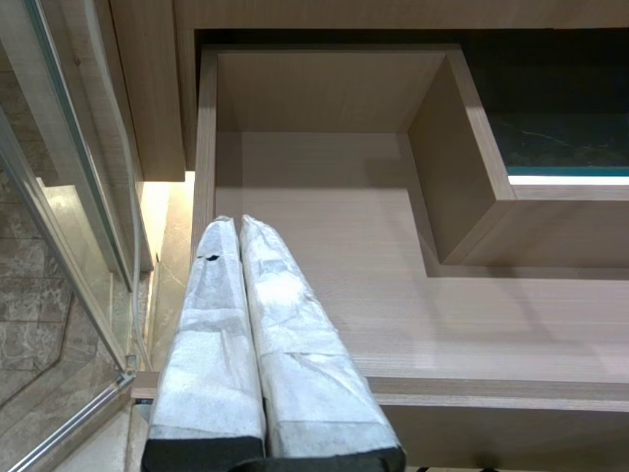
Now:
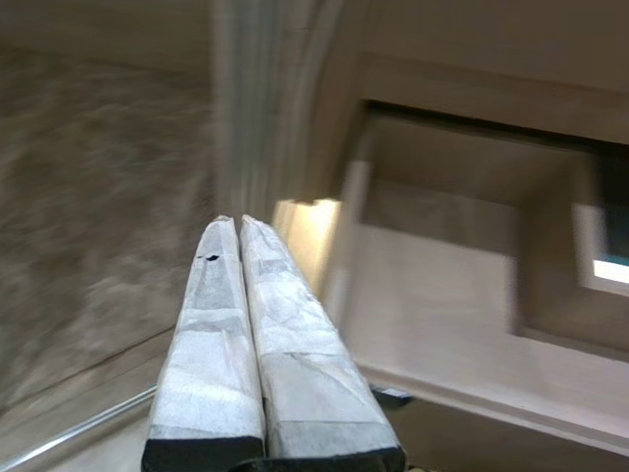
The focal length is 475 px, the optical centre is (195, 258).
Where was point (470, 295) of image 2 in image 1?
[373, 243]
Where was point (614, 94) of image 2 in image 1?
out of view
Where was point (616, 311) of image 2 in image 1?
[531, 223]
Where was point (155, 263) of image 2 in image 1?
[20, 292]
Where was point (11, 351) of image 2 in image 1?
out of view
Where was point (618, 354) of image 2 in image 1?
[542, 271]
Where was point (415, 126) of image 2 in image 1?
[264, 56]
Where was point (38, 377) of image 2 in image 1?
out of view
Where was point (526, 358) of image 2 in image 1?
[450, 301]
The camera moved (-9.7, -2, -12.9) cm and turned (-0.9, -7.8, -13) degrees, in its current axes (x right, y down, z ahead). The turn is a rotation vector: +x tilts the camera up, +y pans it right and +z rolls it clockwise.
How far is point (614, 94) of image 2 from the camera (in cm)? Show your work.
Same point in image 1: out of view, so can't triangulate
Depth ≈ 47.4 cm
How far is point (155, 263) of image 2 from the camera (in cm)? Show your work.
Same point in image 1: (20, 292)
Lens distortion: small
Without the rotation = (20, 292) rotated by (0.9, 7.8, 13) degrees = (88, 252)
Shift in x = 88 − 155 = -67 px
Pixels from centre = 88 − 195 = -107 px
Depth = (focal length × move right − pixels from centre × move ahead) / shift = (475 × (-9.7) − (-107) × (-12.9)) / (-67) = (-4607.5 − 1380.3) / (-67) = -5987.8 / (-67) = 89.4 cm
